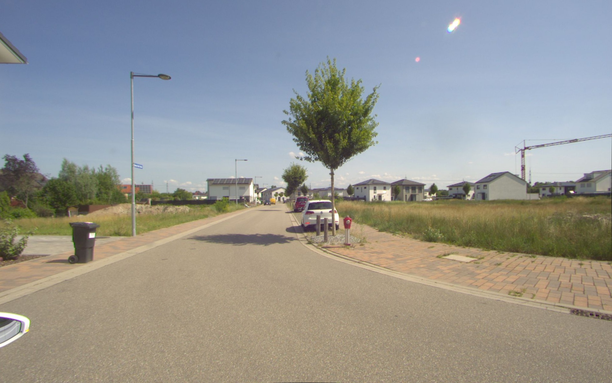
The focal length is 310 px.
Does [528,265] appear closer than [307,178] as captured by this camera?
Yes

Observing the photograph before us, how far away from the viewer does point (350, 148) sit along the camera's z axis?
11663mm

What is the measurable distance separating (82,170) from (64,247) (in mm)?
60700

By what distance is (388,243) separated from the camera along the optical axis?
34.8ft

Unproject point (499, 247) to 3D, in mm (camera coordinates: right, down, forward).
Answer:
(5403, 1354, 8754)

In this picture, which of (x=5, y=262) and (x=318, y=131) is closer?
(x=5, y=262)

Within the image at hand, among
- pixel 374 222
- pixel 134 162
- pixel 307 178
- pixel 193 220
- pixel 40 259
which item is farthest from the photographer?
pixel 307 178

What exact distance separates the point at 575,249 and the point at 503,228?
2.06 metres

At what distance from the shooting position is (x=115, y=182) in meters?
63.7

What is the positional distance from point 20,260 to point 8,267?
80 centimetres

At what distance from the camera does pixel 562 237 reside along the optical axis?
8108 mm

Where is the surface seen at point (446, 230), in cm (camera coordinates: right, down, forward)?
(497, 115, 1112)

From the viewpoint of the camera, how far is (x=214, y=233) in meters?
14.4

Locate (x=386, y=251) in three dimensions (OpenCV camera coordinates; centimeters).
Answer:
(238, 155, 925)

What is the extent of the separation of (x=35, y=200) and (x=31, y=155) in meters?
6.65

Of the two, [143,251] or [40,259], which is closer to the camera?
[40,259]

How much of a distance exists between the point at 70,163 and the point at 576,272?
7820 centimetres

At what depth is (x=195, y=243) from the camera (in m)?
11.0

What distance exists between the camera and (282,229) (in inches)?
651

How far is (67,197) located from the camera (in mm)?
48695

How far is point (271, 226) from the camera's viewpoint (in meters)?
18.5

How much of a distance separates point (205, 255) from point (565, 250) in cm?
922

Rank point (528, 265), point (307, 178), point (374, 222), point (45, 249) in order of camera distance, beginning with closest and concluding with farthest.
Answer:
point (528, 265), point (45, 249), point (374, 222), point (307, 178)
